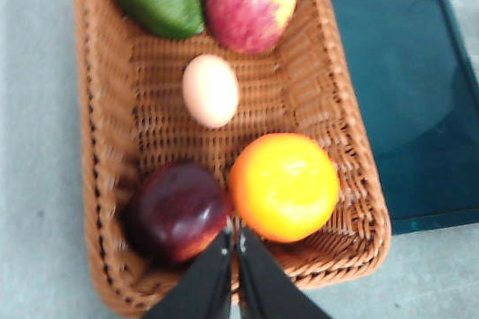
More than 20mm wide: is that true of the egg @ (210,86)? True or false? true
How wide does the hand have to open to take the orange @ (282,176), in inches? around 3in
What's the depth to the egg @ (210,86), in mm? around 296mm
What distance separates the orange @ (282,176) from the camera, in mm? around 264mm
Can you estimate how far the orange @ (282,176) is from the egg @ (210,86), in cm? around 9cm
